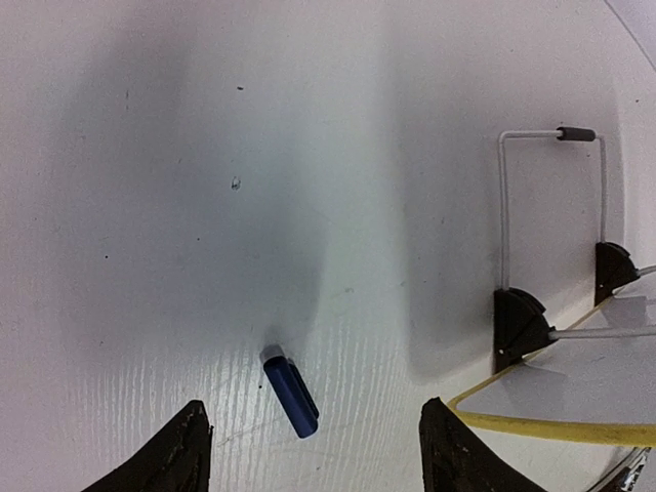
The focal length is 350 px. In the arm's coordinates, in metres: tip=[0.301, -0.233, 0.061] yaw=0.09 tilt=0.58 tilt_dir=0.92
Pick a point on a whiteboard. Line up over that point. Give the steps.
Whiteboard: at (584, 390)
Going straight down, the gripper lands at: (265, 351)
Offset right in the picture: about 0.116 m
Offset up in the picture: about -0.015 m
Picture right, in the arm's axes = (cos(yaw), sin(yaw)) = (cos(0.09), sin(0.09)) = (0.996, 0.090)
Picture up, in the arm's axes = (-sin(yaw), cos(yaw)) = (-0.090, 0.996)
Move = offset right * picture right + offset up * picture up = 0.116 * (0.996, 0.090) + (-0.015) * (-0.090, 0.996) = (0.117, -0.005) m
New position = tip + move = (0.301, -0.233) + (0.117, -0.005) = (0.418, -0.238) m
Distance to move = sqrt(0.117^2 + (-0.005)^2) = 0.117 m
Lined up already (within 0.02 m)? 0.117 >= 0.02, so no
